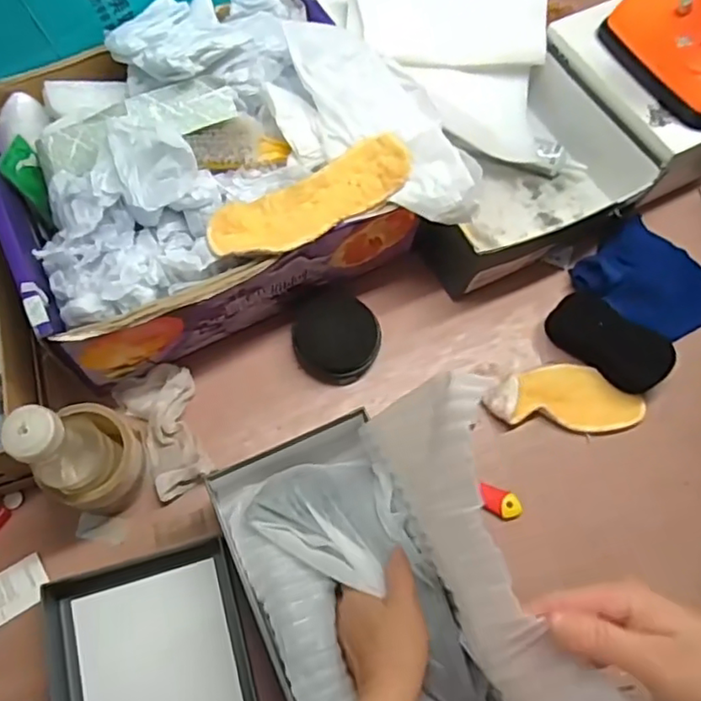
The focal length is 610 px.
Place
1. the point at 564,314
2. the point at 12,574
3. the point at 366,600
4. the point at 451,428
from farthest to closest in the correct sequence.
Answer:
the point at 564,314 → the point at 12,574 → the point at 366,600 → the point at 451,428

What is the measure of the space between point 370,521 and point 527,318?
307 mm

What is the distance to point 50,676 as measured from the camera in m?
0.51

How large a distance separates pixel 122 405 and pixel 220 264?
191 millimetres

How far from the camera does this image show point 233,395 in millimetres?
647

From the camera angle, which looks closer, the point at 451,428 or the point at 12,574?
the point at 451,428

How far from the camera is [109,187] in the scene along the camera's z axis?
56.1cm

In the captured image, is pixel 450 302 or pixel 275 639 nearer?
pixel 275 639

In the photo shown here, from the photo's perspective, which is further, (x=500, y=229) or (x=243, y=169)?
(x=500, y=229)

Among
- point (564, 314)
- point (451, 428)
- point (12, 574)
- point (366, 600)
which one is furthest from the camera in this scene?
point (564, 314)

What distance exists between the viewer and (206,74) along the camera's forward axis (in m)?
0.58

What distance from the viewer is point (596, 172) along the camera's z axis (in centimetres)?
77.1

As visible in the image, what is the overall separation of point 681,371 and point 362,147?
16.43 inches

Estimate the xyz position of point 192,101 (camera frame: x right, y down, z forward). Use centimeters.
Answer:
(-15.3, -24.1, 57.9)

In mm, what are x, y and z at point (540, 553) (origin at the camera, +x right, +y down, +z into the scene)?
(178, 192, 596)

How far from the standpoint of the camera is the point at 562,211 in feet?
2.49

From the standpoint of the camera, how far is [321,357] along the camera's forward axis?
0.64 metres

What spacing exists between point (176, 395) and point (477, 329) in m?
0.34

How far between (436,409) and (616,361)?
0.33m

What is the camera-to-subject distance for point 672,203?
2.586ft

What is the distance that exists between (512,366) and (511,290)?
92mm

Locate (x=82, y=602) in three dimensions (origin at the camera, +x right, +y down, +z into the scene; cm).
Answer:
(-24.6, 23.1, 55.0)

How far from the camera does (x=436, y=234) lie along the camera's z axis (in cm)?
70.3
